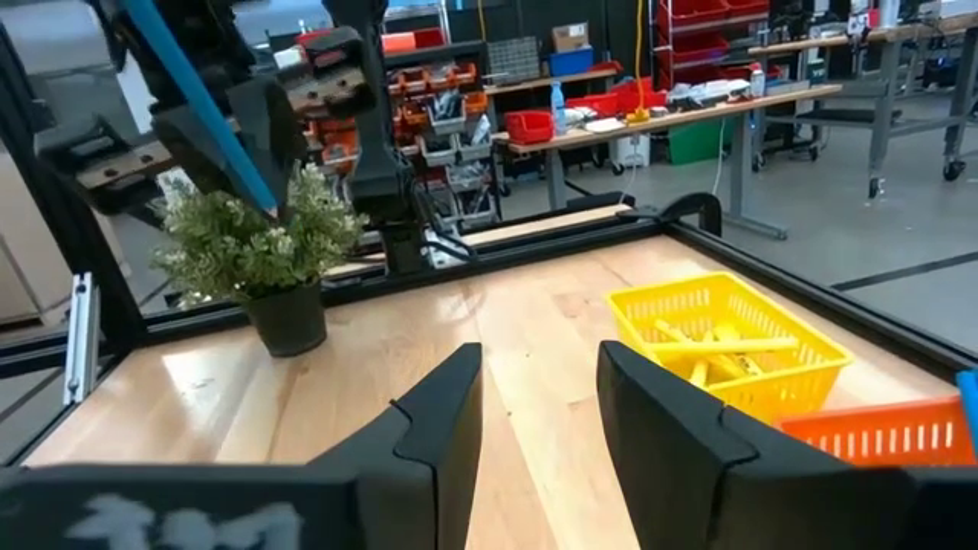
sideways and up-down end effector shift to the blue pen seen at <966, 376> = 24 cm right, 8 cm down
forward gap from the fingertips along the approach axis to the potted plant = 33 cm
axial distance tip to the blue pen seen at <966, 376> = 12 cm
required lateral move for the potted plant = Left
